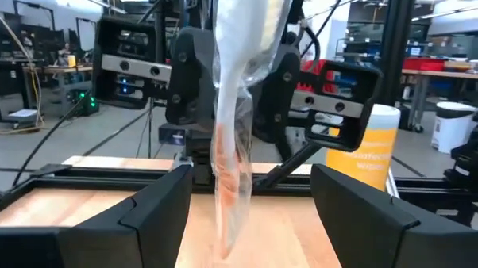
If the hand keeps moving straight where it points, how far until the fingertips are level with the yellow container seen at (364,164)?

That'd be 0.279 m.

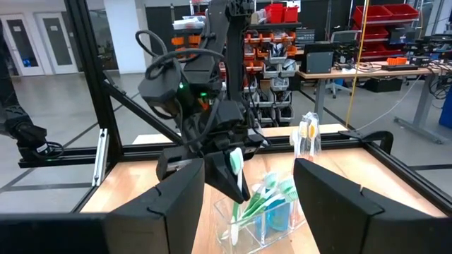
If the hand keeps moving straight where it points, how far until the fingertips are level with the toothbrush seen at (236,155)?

That'd be 0.197 m.

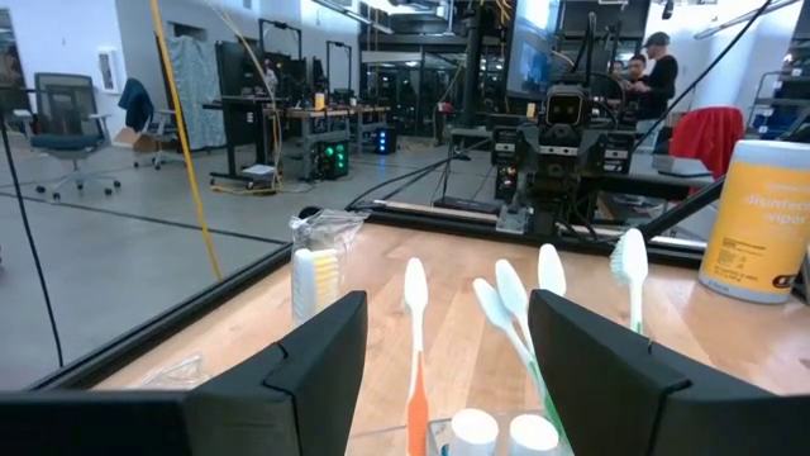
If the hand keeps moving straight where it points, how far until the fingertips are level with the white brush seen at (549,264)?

That'd be 0.109 m.

